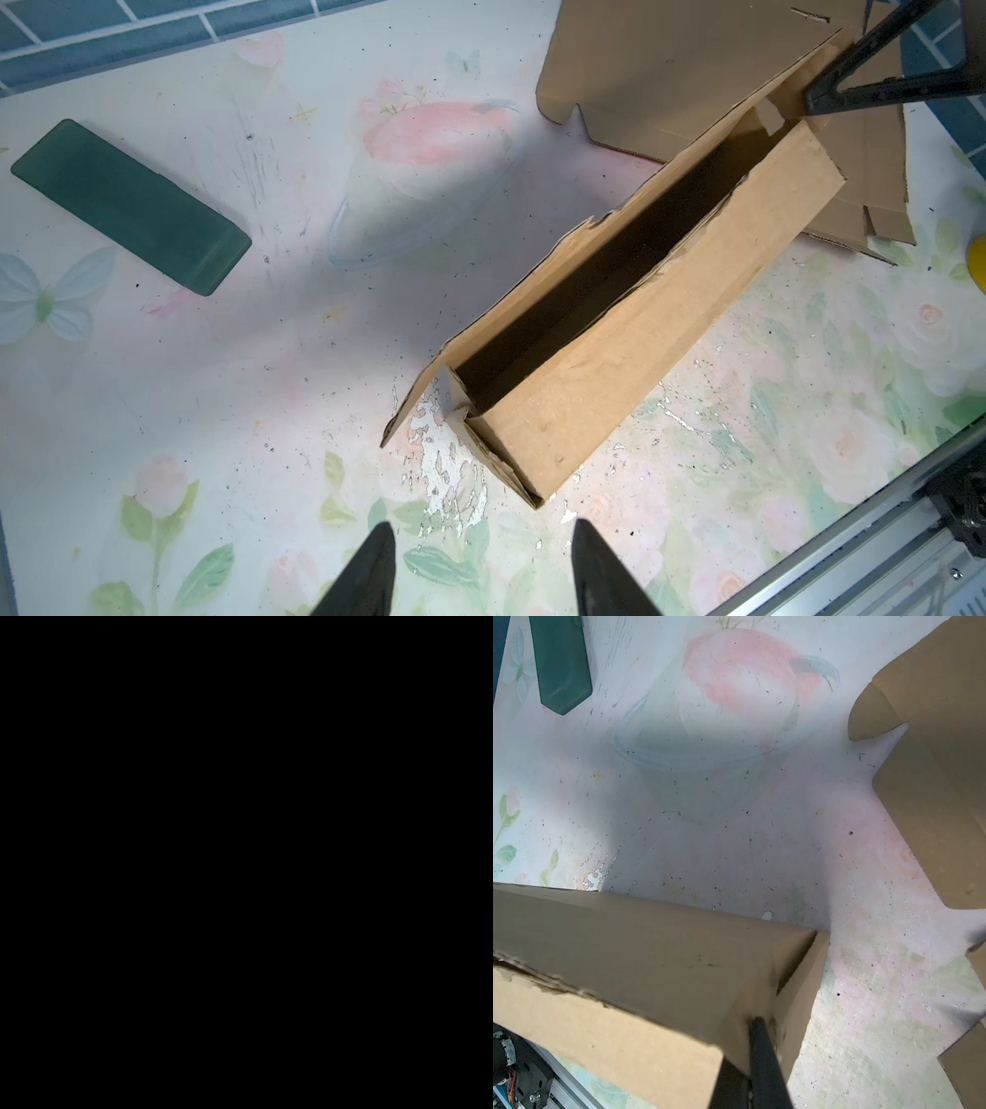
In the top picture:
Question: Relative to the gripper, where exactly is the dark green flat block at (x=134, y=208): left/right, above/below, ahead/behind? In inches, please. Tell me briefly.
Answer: Travel 12.1 in left, 1.8 in up and 10.6 in forward.

